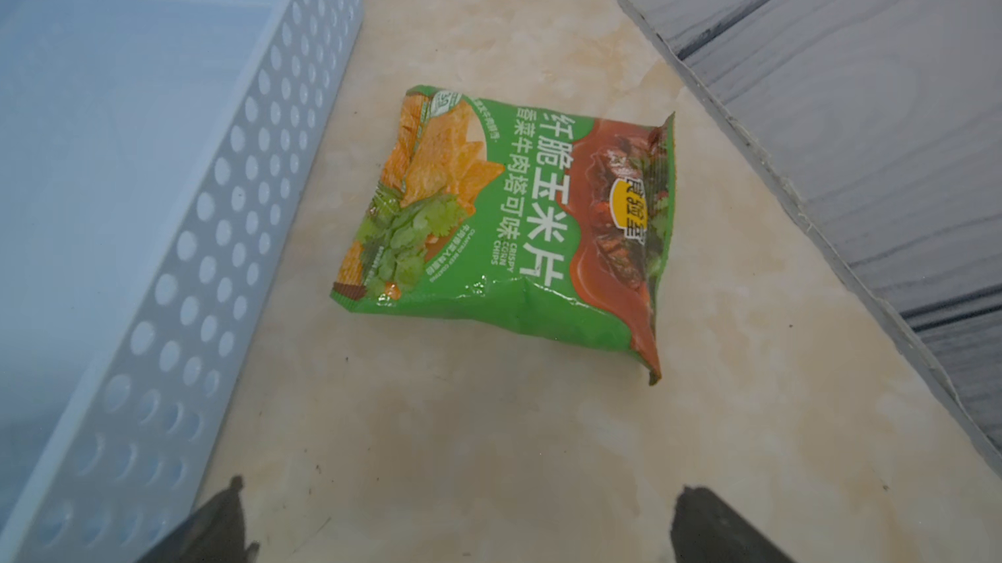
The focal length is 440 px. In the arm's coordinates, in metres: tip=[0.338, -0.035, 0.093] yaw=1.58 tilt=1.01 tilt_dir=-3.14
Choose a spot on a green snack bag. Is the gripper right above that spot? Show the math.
Green snack bag: at (526, 233)
Spot straight below the gripper: (467, 513)
Error right in the image ≈ 0.022 m
Error up in the image ≈ 0.086 m
Image right, in the arm's axes = (cos(yaw), sin(yaw)) = (cos(1.58), sin(1.58)) = (-0.009, 1.000)
Image up, in the arm's axes = (-sin(yaw), cos(yaw)) = (-1.000, -0.009)
Move = error right · image right + error up · image up = 0.022 · (-0.009, 1.000) + 0.086 · (-1.000, -0.009) = (-0.086, 0.021) m
Goal = tip + move = (0.338, -0.035) + (-0.086, 0.021) = (0.252, -0.014) m
Distance to move = √((-0.086)² + 0.021²) = 0.089 m
Lined up (within 0.02 m)? 0.089 ≥ 0.02, so no
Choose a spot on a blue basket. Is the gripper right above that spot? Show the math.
Blue basket: at (14, 130)
Spot straight below the gripper: (467, 513)
Error right in the image ≈ -0.245 m
Error up in the image ≈ 0.165 m
Image right, in the arm's axes = (cos(yaw), sin(yaw)) = (cos(1.58), sin(1.58)) = (-0.009, 1.000)
Image up, in the arm's axes = (-sin(yaw), cos(yaw)) = (-1.000, -0.009)
Move = error right · image right + error up · image up = -0.245 · (-0.009, 1.000) + 0.165 · (-1.000, -0.009) = (-0.163, -0.246) m
Goal = tip + move = (0.338, -0.035) + (-0.163, -0.246) = (0.175, -0.281) m
Distance to move = √((-0.163)² + (-0.246)²) = 0.295 m
Lined up (within 0.02 m)? 0.295 ≥ 0.02, so no
